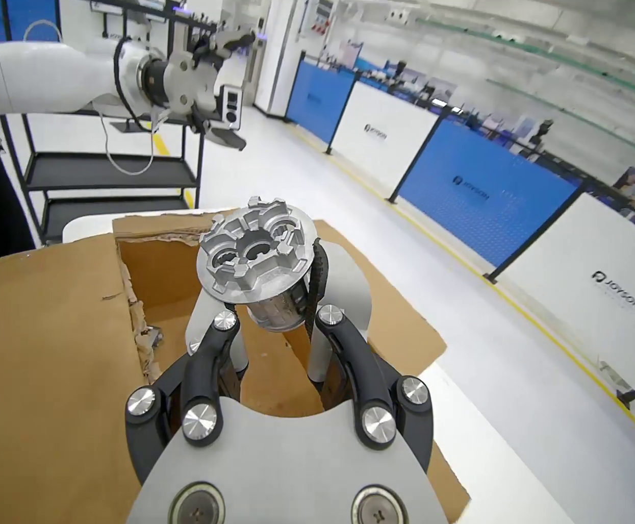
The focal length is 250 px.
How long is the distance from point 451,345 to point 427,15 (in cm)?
504.1

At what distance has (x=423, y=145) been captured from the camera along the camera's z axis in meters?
2.854

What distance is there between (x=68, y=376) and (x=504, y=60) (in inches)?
202.71

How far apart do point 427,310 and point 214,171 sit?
214.1 cm

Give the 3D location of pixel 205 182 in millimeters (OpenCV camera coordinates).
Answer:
(-981, -653, 2031)

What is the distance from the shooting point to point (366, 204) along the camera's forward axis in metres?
2.883

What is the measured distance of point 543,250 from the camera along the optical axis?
2.274 meters

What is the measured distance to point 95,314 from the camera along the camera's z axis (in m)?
0.208

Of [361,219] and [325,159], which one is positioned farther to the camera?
[325,159]

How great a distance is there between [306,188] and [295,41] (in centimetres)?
300.7

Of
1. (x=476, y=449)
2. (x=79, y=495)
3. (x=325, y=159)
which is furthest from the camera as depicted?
(x=325, y=159)

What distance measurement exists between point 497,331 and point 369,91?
307.2cm

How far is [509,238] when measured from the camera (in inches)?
96.36

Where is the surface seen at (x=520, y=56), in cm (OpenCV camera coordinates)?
(276.4, -278.4, 329.0)

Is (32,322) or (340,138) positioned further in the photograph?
(340,138)

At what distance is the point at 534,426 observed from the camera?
4.650 feet

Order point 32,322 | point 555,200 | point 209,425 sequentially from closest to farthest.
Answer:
point 209,425
point 32,322
point 555,200

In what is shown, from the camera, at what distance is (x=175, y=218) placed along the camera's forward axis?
14.26 inches

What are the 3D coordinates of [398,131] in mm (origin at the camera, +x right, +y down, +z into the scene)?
(929, -1536, 3016)

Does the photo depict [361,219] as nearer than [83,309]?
No

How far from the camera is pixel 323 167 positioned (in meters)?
3.341

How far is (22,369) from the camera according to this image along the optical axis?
160 millimetres

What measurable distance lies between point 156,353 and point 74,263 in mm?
173
